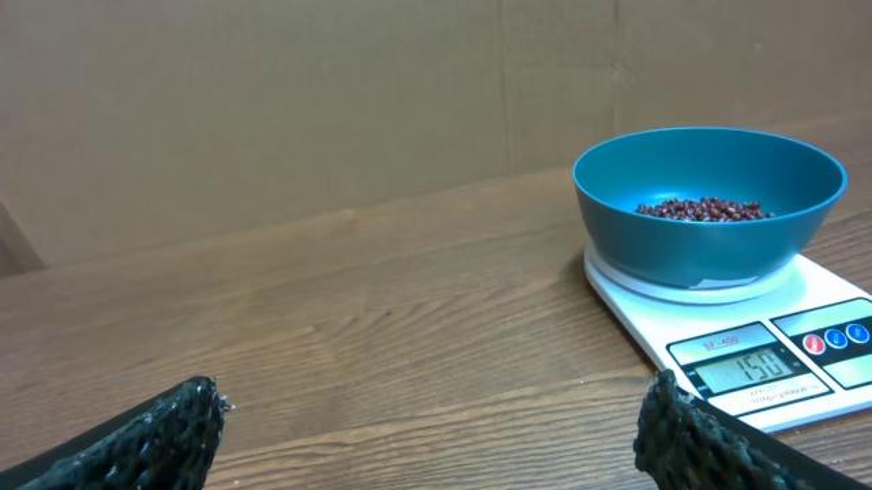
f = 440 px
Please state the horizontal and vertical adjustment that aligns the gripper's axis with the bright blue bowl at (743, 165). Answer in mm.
249 millimetres right, then 26 millimetres down
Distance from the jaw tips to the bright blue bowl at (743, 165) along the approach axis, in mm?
approx. 280 millimetres
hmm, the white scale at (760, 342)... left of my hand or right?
right
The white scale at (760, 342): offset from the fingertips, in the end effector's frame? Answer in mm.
204 millimetres right, then 104 millimetres down, then 151 millimetres forward
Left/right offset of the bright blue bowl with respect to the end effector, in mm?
249 millimetres right
